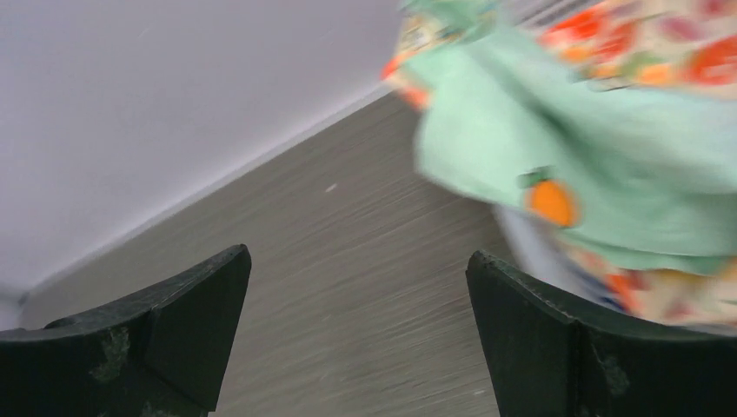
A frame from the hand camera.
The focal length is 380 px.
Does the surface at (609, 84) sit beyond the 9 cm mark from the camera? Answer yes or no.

yes

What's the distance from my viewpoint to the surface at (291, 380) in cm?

approximately 37.9 cm

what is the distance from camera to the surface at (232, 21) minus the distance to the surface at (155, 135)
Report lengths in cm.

approximately -10.5 cm

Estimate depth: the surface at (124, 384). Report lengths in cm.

approximately 7.4 cm

